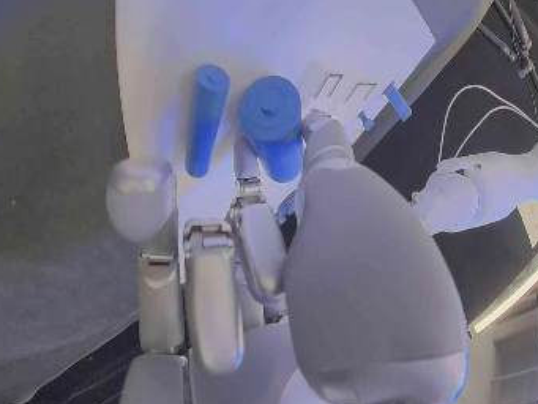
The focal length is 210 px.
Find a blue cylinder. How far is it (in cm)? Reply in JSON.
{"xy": [212, 84], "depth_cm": 7.4}
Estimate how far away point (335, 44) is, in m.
0.13
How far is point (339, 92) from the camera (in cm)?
15.4
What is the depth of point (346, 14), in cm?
10.9
